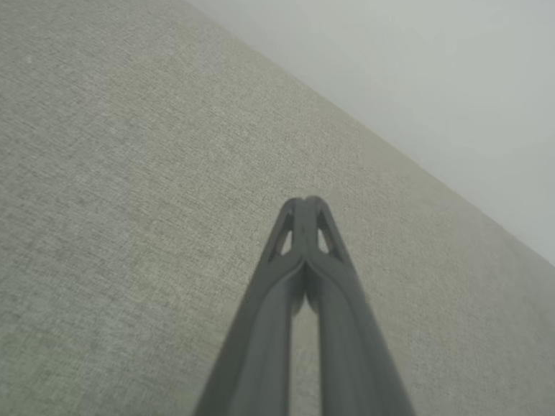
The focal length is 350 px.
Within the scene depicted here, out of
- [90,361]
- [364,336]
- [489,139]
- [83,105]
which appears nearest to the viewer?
[364,336]

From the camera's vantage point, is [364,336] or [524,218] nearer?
[364,336]

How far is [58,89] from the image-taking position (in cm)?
22.8

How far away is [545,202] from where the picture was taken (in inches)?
26.55

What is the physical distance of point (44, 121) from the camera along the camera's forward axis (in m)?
0.210

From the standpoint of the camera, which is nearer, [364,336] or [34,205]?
[364,336]

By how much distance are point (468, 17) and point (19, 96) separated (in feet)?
1.909

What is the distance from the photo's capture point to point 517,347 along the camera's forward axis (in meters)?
0.317

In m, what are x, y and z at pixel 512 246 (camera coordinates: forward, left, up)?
(0.475, -0.341, -0.058)

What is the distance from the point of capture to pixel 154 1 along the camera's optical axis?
0.368m

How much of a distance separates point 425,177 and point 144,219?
0.371 metres

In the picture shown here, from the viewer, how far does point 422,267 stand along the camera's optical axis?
312 millimetres

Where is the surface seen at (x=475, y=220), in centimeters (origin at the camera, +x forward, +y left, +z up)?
(45.5, -27.1, -1.7)

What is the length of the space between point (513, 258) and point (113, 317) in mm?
480

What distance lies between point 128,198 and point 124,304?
0.060 metres

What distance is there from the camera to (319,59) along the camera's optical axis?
0.593 metres

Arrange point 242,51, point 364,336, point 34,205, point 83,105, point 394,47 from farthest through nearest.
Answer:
point 394,47 > point 242,51 > point 83,105 > point 34,205 > point 364,336

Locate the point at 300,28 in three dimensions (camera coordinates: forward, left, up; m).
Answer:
(0.568, -0.038, 0.303)

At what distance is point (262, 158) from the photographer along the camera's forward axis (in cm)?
28.7

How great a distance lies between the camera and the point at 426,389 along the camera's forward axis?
23.8 cm

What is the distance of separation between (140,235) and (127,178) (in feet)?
0.125

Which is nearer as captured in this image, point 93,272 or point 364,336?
point 364,336

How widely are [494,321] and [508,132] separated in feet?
1.421
